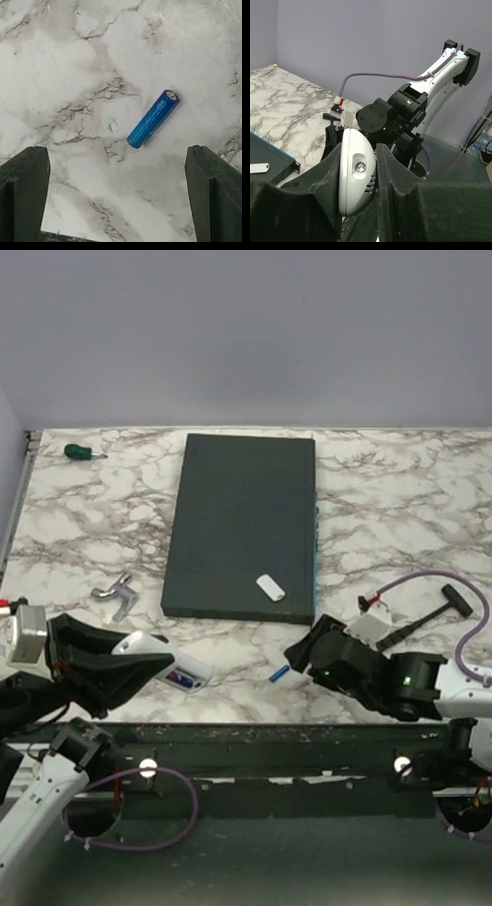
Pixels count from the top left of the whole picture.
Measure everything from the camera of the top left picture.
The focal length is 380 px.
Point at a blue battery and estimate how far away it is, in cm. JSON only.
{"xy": [153, 119], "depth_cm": 21.9}
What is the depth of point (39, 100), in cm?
29.0
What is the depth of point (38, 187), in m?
0.131
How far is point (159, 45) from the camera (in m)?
0.220
